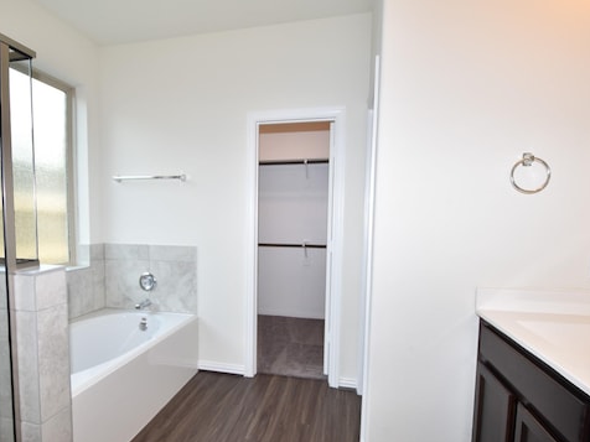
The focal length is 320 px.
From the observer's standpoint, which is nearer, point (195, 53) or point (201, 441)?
point (201, 441)

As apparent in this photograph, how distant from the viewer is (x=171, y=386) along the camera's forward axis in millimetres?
2171

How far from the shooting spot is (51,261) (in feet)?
7.79

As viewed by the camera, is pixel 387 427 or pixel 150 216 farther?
pixel 150 216

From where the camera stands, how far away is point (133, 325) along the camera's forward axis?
2537mm

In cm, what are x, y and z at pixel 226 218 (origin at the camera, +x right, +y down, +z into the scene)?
(-57, -2, 254)

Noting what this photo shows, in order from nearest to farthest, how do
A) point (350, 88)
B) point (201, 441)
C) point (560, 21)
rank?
point (560, 21)
point (201, 441)
point (350, 88)

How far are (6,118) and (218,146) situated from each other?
1455mm

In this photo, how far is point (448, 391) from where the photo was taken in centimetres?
158

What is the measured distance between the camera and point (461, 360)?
157 centimetres

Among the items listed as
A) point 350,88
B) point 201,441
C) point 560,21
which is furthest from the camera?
point 350,88

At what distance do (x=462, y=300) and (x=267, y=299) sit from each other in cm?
290

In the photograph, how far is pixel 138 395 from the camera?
180cm

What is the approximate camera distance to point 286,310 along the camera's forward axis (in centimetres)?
411

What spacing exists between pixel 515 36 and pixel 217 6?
177 cm

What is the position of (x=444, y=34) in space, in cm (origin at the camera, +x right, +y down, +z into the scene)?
(64, -82, 150)

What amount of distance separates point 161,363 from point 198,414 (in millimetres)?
407

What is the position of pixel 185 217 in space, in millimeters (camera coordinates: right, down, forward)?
(-929, -31, 2575)

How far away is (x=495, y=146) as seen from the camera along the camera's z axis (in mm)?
1527

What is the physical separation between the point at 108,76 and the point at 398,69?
2.42 metres

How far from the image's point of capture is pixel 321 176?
398cm

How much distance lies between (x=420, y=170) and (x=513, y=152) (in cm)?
39

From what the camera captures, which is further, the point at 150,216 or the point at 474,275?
the point at 150,216
